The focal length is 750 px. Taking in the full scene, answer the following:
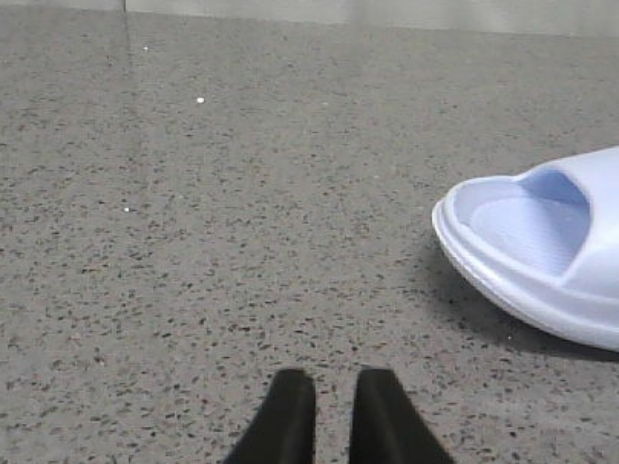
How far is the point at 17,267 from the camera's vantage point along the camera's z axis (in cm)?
28.1

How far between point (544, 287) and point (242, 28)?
407 mm

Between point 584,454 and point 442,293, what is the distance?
0.08 metres

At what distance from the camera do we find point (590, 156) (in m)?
0.28

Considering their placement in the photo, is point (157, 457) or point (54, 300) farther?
point (54, 300)

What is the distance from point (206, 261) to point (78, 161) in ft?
0.37

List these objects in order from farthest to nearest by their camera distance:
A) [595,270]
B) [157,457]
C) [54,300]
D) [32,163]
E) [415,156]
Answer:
1. [415,156]
2. [32,163]
3. [54,300]
4. [595,270]
5. [157,457]

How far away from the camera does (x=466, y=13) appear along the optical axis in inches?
23.71

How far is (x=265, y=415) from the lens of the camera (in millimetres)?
95

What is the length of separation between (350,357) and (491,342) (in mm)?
49

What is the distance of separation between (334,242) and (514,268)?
8.8cm

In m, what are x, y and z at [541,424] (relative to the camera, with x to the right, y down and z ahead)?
(0.067, 0.056, 0.218)

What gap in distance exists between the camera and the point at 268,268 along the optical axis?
0.937 feet

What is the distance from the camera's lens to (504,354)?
0.25 metres

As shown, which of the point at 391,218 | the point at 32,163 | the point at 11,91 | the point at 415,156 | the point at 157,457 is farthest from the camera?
the point at 11,91

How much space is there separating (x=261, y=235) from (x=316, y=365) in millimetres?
83

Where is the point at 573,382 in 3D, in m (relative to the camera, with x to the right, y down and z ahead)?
(0.083, 0.047, 0.235)

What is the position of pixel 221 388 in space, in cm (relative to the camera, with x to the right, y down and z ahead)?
(-2.6, 4.6, 22.7)

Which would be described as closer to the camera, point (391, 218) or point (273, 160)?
point (391, 218)

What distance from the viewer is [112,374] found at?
231 mm

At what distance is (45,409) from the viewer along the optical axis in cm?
21.8

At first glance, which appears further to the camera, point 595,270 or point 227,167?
point 227,167

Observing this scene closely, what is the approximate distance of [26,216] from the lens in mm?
314
